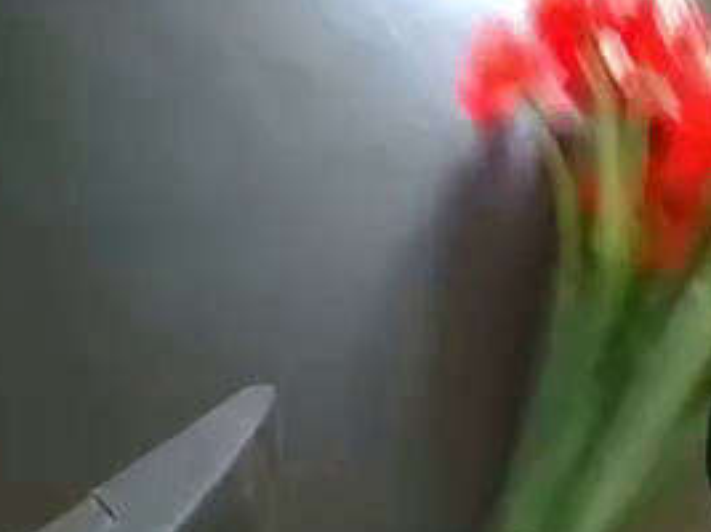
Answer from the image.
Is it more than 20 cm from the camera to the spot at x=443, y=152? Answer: Yes
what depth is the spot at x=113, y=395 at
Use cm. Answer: 19.7 cm
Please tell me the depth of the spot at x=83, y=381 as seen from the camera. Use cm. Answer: 19.8 cm
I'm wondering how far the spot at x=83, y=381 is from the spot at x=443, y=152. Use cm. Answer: 11.8 cm
